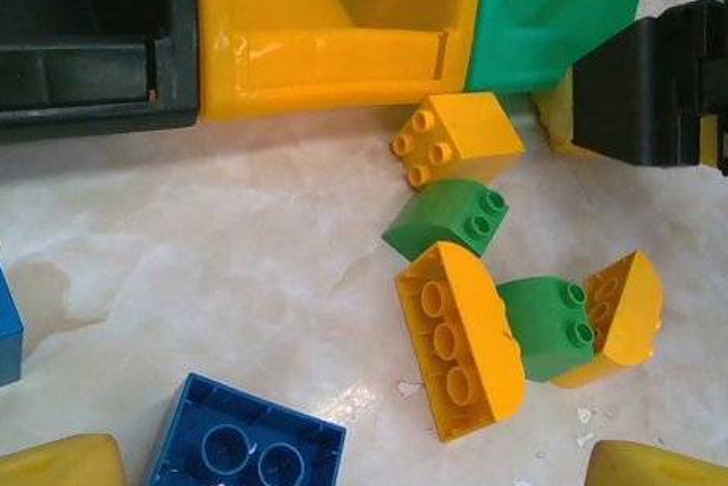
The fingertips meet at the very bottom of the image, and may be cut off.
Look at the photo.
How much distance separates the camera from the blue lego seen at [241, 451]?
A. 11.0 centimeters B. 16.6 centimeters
B.
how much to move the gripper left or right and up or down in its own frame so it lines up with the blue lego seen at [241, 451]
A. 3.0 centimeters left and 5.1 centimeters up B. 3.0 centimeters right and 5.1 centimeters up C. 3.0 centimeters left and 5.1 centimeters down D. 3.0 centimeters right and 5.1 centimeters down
C.
